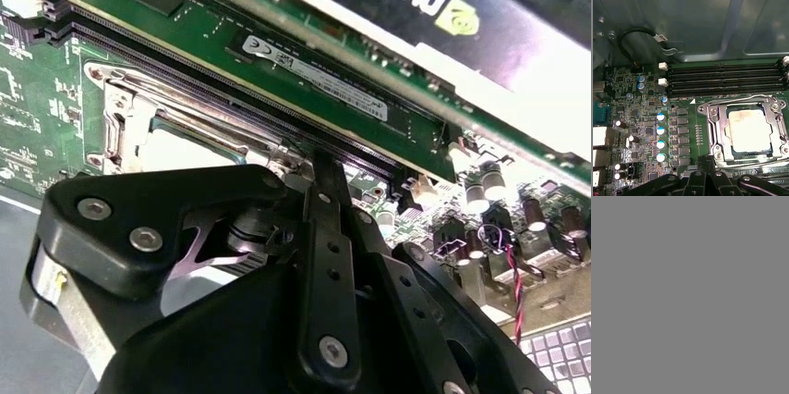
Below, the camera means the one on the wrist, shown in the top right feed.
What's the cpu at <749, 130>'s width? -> 49 millimeters
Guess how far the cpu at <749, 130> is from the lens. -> 170 millimeters
